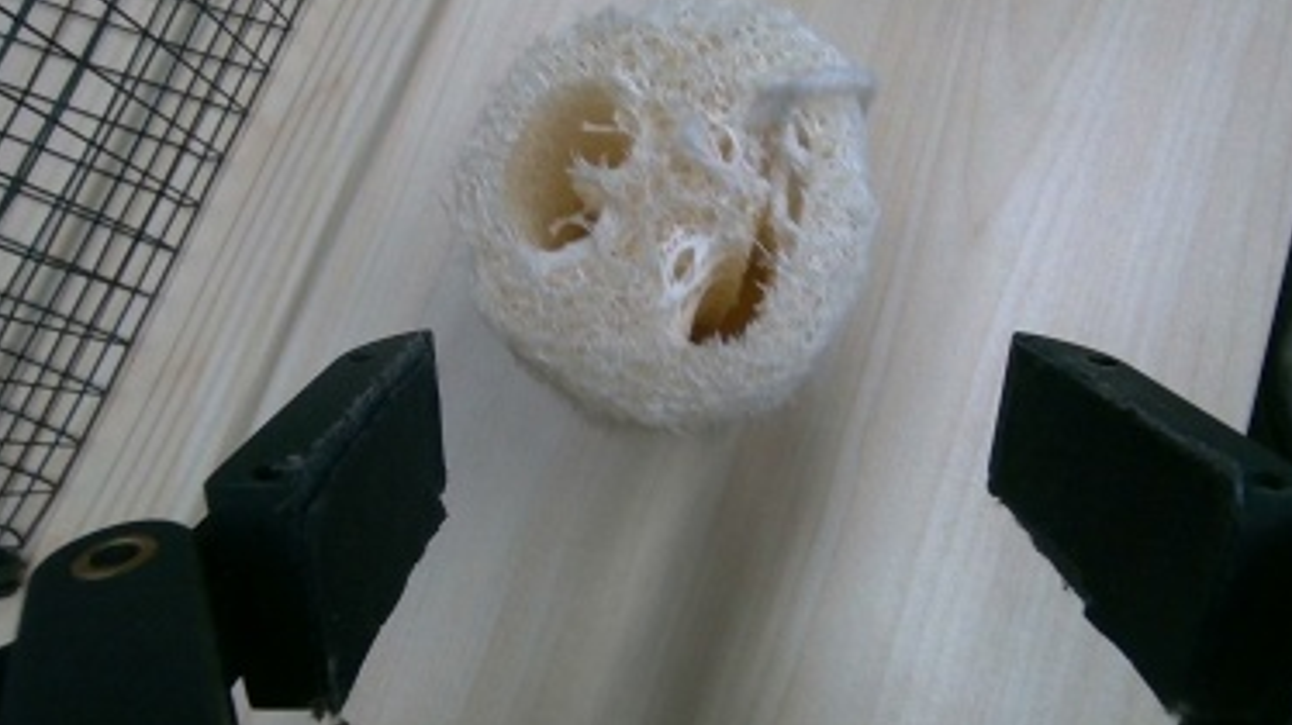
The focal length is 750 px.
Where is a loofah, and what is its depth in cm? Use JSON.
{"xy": [665, 212], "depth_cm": 10.4}
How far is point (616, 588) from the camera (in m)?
0.170
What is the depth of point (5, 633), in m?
0.177
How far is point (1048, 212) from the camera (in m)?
0.179
